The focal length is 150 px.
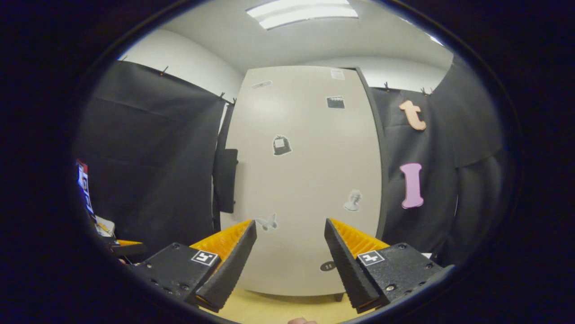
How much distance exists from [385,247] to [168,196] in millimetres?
823

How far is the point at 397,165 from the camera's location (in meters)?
0.658

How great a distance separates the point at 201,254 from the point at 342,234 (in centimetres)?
11.5

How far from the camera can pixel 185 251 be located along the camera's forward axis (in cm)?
6.0

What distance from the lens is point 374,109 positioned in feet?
0.996

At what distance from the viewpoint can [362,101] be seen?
31.9 centimetres

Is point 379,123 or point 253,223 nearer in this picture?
point 253,223

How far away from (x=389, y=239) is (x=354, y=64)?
1.555 m

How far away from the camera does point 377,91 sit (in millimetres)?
772

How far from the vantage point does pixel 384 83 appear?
740mm

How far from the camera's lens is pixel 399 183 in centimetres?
63.0

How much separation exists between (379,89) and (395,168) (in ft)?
2.209

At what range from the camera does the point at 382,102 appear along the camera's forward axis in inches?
29.45

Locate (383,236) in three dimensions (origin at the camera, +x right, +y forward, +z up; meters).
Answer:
(0.553, 0.598, -0.470)

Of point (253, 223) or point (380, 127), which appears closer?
point (253, 223)

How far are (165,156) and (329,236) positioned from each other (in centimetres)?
87.5

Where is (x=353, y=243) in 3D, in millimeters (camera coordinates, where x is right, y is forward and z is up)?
(52, 90, -71)

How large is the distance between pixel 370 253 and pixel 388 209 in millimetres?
791

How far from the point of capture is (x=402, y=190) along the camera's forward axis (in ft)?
2.001

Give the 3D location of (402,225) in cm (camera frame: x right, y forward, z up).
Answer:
(65.1, 55.8, -38.8)
